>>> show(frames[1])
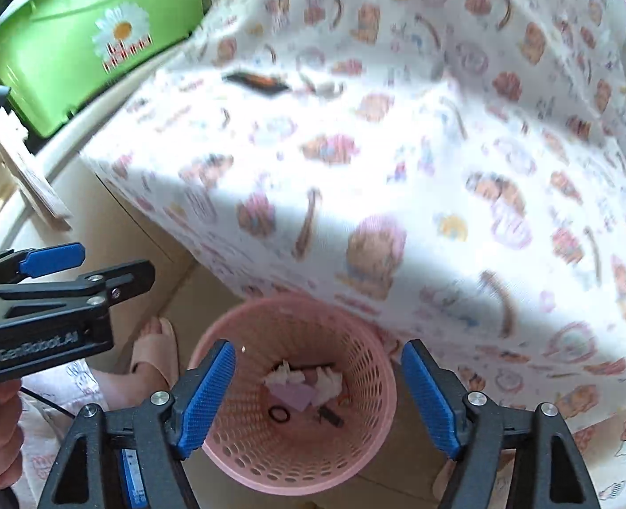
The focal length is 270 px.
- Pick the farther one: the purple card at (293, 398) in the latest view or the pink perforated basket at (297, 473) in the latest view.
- the purple card
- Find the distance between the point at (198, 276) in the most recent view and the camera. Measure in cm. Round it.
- 60 centimeters
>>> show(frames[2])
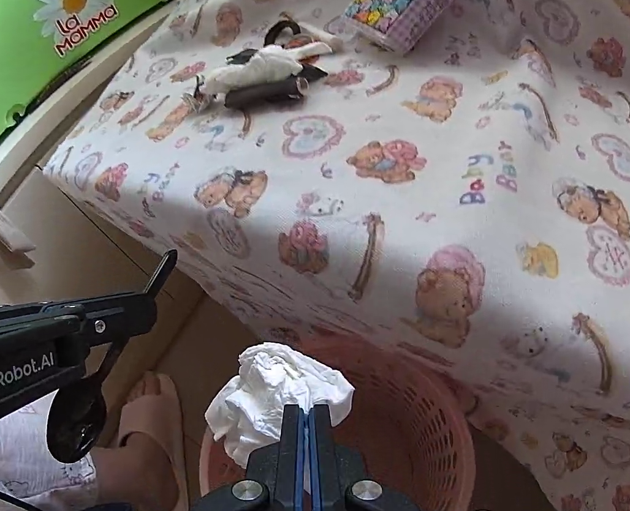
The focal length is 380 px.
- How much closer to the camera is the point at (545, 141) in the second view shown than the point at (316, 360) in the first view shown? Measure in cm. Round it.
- 32 centimeters
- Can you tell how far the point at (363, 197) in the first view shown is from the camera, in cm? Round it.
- 12 centimeters
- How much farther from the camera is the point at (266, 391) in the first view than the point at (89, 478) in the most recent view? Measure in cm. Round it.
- 20 centimeters
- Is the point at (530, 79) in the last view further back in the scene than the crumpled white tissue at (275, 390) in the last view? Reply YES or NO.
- YES
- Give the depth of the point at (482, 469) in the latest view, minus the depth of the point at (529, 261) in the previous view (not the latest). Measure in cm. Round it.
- 31 centimeters
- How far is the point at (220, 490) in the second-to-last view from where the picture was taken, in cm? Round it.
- 36 centimeters
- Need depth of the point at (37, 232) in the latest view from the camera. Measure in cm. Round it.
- 35 centimeters
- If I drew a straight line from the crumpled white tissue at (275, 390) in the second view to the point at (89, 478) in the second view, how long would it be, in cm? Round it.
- 27 centimeters
